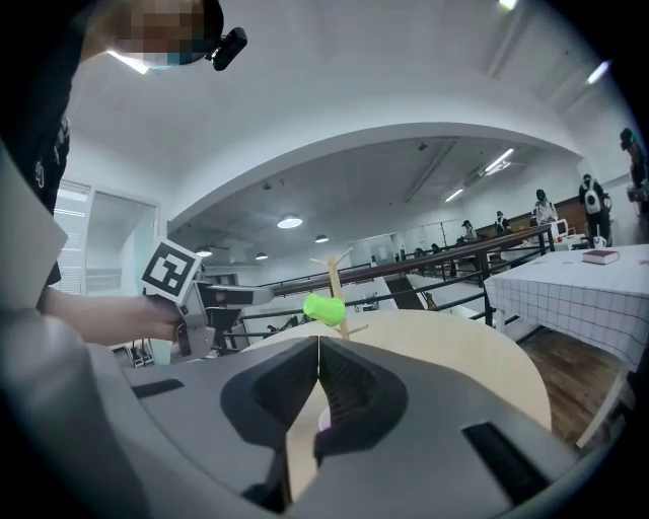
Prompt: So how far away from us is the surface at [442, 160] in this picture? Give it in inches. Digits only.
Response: 120.2

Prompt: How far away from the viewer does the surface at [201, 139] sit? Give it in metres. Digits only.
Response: 1.476

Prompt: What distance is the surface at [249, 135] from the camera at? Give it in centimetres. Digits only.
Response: 130.6

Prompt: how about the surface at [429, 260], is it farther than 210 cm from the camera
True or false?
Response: false

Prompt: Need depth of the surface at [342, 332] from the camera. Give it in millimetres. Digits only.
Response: 377

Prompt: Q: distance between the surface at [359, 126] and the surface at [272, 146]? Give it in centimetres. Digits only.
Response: 82.3

